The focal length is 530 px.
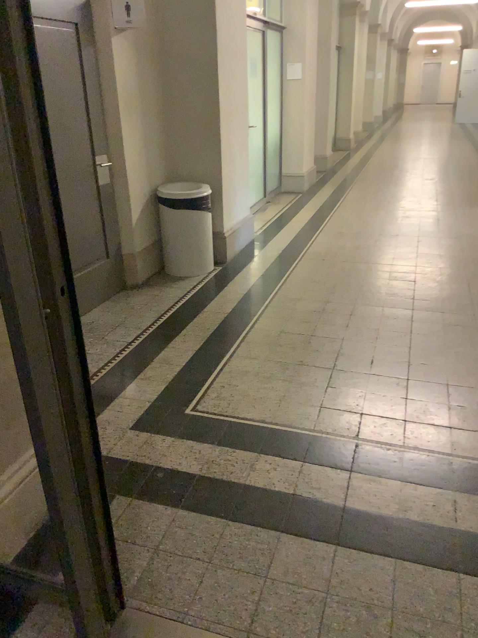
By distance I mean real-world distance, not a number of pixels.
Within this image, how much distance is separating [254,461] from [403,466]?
63cm

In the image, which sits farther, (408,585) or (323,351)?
(323,351)

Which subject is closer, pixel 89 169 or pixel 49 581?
pixel 49 581

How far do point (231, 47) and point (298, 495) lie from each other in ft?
12.1

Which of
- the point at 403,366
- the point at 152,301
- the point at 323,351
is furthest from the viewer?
the point at 152,301

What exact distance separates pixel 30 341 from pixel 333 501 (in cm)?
142

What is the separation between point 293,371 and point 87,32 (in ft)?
8.51

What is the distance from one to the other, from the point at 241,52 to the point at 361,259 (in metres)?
2.06

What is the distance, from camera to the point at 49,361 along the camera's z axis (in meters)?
1.13

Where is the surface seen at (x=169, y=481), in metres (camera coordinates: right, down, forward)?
(-0.28, 0.69, 2.17)

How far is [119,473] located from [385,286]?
8.87 ft

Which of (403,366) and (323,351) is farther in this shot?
(323,351)

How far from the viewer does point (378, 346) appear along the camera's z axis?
10.6 ft

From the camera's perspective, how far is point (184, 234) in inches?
173

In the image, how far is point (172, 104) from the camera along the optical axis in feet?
14.8

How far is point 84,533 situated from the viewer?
1342mm

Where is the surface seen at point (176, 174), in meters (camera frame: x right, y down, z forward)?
(-0.55, -1.23, 4.73)

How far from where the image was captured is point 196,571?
1757mm

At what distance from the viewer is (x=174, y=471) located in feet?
7.32

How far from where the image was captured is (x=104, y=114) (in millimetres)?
3715

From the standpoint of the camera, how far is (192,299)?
13.3 feet

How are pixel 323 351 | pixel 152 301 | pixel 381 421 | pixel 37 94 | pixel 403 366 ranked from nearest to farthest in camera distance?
pixel 37 94
pixel 381 421
pixel 403 366
pixel 323 351
pixel 152 301

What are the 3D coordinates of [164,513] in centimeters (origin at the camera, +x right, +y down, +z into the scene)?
(-28, 76, 200)
